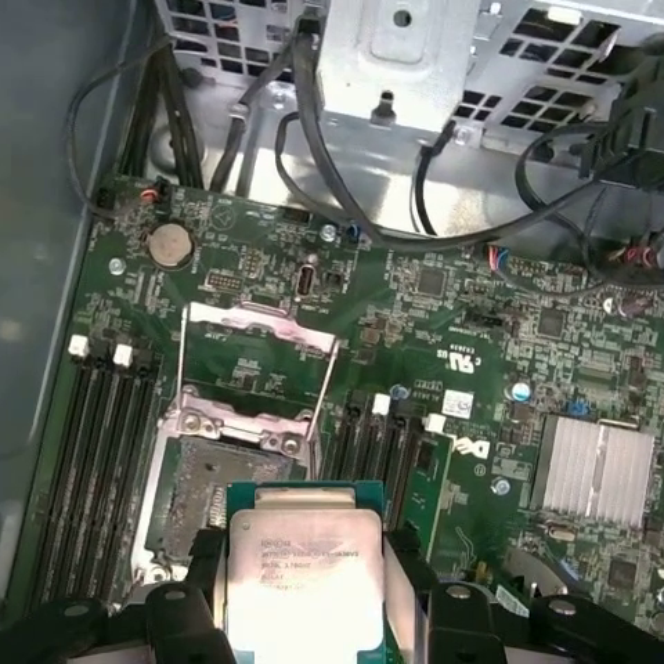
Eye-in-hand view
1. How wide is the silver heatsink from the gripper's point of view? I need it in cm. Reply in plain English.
4.7 cm or so.
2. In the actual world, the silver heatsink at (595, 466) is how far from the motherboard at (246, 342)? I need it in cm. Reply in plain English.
Somewhere around 16.4 cm.
